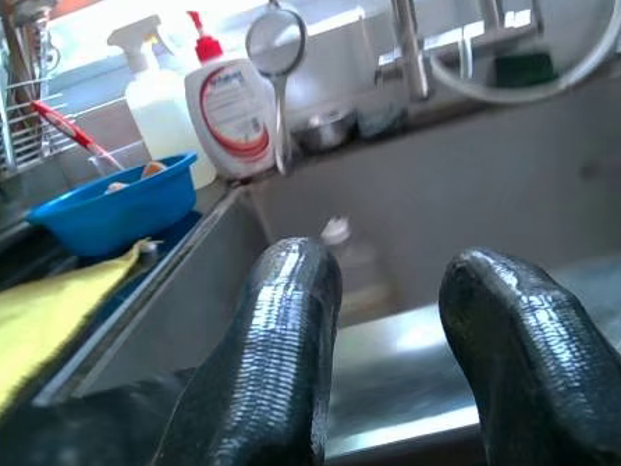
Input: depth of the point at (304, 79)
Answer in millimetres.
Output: 652
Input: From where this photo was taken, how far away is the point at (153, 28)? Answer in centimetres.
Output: 64.5
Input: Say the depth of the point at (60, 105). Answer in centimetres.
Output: 74.6
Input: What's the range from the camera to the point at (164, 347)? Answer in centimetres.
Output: 38.9
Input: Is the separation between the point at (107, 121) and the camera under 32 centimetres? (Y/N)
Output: N.
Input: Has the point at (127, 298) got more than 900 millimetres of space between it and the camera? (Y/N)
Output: N.
